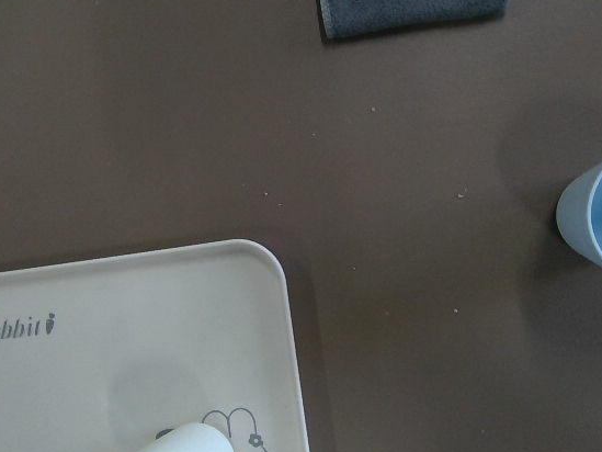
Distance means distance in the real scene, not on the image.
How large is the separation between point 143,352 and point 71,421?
0.083 m

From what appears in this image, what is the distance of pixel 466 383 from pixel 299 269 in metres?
0.135

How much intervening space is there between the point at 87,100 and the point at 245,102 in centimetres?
12.8

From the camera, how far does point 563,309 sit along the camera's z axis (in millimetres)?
335

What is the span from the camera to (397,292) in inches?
13.84

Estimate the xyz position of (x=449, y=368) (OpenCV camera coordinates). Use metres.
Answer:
(0.100, 0.096, 0.346)

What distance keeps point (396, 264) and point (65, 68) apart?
0.972 ft

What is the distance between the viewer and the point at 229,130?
0.371 metres

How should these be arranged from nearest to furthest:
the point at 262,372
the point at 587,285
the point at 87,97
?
the point at 587,285 → the point at 262,372 → the point at 87,97

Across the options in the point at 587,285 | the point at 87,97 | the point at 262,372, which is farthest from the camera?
the point at 87,97

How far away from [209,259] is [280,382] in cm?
10.2

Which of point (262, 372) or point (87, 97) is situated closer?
point (262, 372)

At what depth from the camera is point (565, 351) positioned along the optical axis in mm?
334

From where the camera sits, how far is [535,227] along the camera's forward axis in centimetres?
33.7

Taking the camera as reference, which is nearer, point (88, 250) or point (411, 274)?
point (411, 274)

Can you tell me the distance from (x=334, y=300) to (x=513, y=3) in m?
0.232

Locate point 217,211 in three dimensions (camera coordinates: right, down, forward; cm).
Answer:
(-6.2, -1.1, 37.3)

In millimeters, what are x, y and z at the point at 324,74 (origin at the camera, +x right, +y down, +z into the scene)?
(16, -108, 359)

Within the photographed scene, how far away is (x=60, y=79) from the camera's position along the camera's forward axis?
393 mm

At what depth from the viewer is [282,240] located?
0.365m

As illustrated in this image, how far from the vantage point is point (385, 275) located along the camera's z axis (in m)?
0.353

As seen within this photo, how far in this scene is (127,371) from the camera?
1.260 ft

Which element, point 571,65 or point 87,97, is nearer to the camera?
point 571,65
